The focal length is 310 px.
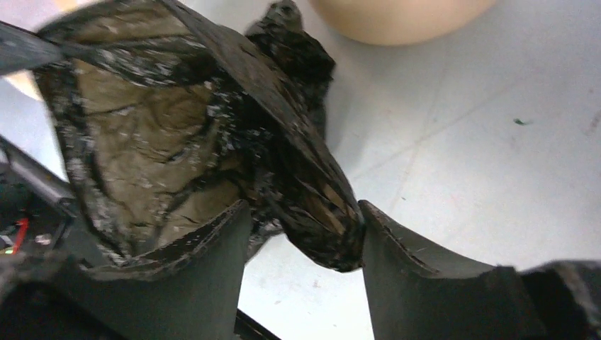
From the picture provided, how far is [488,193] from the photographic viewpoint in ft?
0.781

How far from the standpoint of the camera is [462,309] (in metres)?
0.053

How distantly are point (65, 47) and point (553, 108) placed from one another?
39.0 centimetres

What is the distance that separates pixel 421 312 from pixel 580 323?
0.123 ft

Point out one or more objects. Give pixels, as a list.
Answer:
- bag (212, 127)

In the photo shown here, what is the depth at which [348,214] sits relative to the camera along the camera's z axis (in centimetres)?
13.1

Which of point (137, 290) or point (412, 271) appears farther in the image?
point (412, 271)

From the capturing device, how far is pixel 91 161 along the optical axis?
0.816ft

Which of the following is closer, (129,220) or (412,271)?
(412,271)

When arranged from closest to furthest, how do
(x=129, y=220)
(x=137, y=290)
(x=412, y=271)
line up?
(x=137, y=290), (x=412, y=271), (x=129, y=220)

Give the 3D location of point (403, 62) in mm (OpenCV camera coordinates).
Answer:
(94, -100, 284)

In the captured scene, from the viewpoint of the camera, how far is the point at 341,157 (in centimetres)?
28.5

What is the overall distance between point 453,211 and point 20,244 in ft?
1.693

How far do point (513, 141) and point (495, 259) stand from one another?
0.094 m

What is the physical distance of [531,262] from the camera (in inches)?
8.63

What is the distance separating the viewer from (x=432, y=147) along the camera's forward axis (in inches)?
10.21

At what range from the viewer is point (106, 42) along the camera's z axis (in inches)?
8.95

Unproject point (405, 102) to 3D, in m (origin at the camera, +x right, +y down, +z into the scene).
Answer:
(0.093, -0.061, 0.275)
